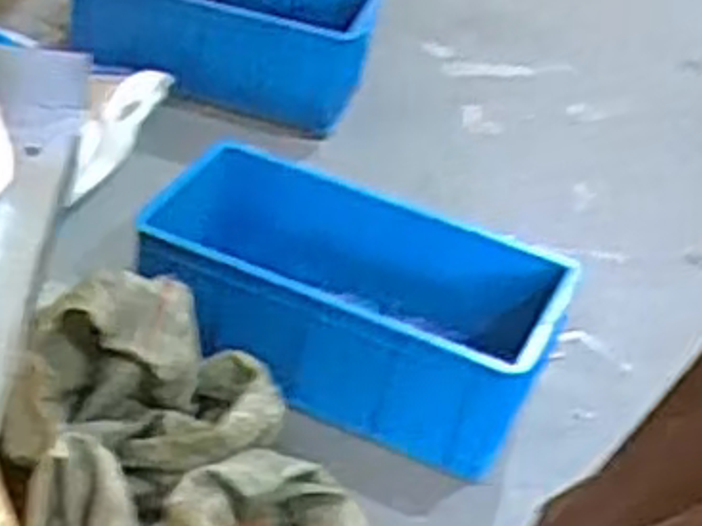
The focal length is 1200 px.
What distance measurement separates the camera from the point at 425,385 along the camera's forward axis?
5.637 feet

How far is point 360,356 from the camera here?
1.677 metres

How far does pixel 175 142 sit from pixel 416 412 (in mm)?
785

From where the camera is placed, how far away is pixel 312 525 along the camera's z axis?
1446 millimetres

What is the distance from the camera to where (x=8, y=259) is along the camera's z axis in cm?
62.9

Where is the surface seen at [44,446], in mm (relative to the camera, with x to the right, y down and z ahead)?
(-363, 217, 1395)

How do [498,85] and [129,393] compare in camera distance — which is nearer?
[129,393]

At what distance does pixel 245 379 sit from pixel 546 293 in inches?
18.75

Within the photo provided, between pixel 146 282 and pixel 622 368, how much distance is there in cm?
92.4

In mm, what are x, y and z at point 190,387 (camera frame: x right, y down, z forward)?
(-206, 159, 1544)

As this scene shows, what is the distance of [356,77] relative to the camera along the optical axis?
254.8 centimetres

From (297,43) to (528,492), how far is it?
1088mm

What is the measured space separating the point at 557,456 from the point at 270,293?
49.3 centimetres

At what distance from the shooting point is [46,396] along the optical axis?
4.799 feet

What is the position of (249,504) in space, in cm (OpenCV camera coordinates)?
(-11.7, 28.2, 140.2)

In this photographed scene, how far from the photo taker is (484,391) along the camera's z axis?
1.737m

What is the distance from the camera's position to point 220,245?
1781 mm

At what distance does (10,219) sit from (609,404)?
155.0cm

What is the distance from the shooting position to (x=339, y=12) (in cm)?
259.0
